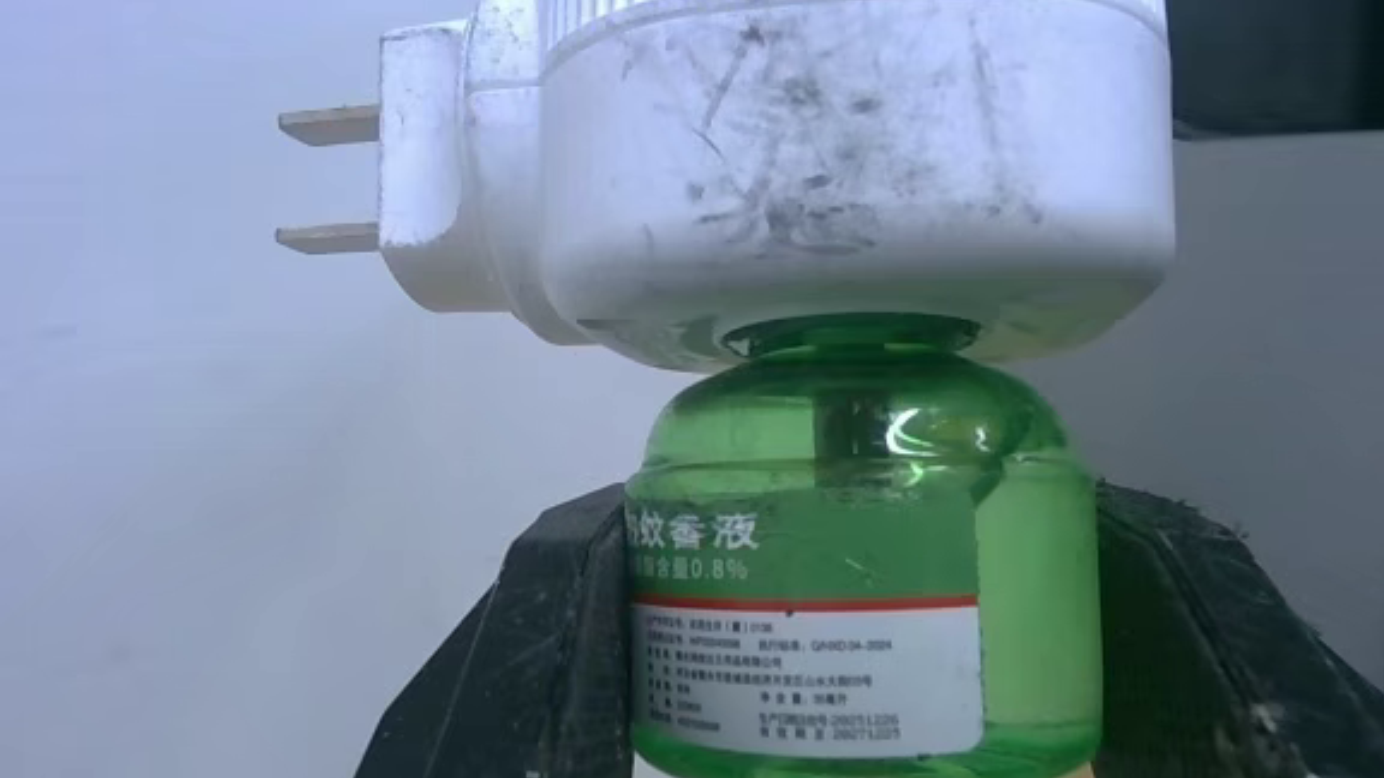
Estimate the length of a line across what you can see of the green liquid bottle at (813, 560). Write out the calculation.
Physical size ≈ 3.8 cm
Edge pixels: (631, 565), (1097, 554)
Size in pixels = sqrt((1097 - 631)^2 + (565 - 554)^2) = 466 px
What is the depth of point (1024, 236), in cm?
6.3
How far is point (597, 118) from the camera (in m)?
0.066
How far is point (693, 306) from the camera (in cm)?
6.9
